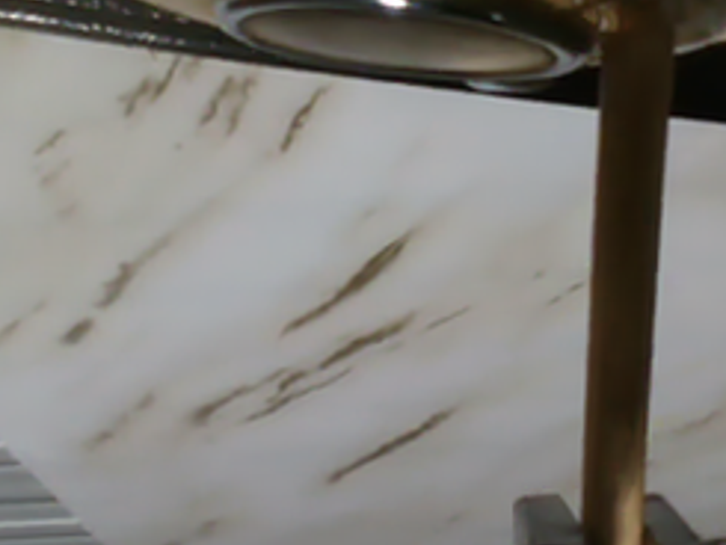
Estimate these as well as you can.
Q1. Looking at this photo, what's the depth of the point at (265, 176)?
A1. approx. 34.7 cm

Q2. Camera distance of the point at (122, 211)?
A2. approx. 36.4 cm

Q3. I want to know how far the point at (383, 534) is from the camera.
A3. approx. 60.3 cm

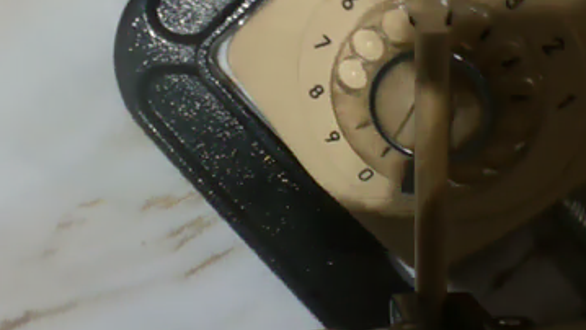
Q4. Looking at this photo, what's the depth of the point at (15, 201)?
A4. approx. 36.3 cm

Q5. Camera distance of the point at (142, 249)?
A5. approx. 36.7 cm

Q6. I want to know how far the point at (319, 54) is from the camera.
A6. approx. 28.5 cm

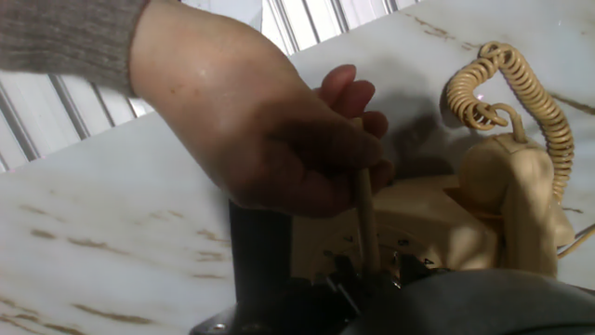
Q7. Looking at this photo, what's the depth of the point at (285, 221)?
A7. approx. 36.3 cm

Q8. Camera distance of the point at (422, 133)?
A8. approx. 37.8 cm

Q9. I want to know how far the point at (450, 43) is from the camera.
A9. approx. 36.8 cm

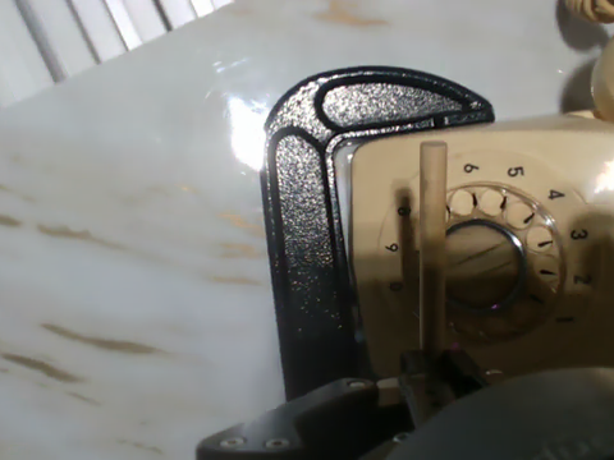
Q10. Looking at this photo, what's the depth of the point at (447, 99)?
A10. approx. 33.6 cm

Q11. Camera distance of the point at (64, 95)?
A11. approx. 35.1 cm

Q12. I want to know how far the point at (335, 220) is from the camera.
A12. approx. 34.4 cm

